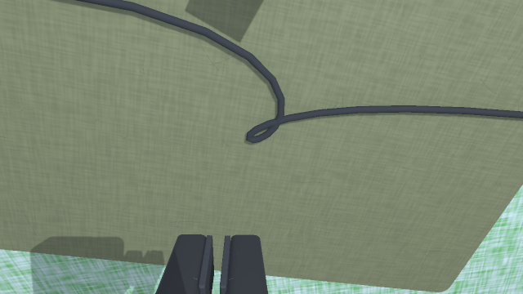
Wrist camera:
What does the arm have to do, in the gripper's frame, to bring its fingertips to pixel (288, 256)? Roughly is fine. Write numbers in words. Right: four centimetres, then down: sixteen centimetres, then forward: sixteen centimetres
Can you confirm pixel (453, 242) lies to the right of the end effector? Yes
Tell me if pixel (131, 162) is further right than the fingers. No
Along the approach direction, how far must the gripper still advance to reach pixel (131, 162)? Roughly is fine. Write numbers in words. Fifteen centimetres
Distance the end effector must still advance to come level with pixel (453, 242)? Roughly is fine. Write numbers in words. Sixteen centimetres
